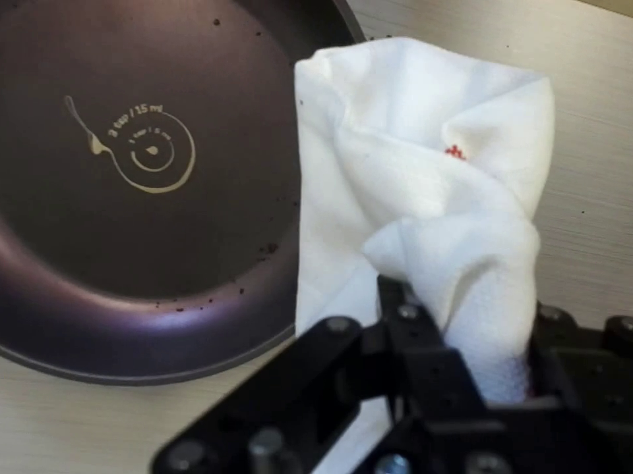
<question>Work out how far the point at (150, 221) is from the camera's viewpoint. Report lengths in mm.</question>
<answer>369</answer>
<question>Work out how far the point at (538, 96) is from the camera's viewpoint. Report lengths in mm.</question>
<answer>146</answer>
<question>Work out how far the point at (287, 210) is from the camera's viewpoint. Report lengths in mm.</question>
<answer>373</answer>
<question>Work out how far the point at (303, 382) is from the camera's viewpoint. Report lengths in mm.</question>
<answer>101</answer>
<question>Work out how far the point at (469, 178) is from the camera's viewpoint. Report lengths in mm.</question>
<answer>139</answer>
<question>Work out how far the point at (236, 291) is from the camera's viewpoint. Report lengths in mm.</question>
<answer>379</answer>
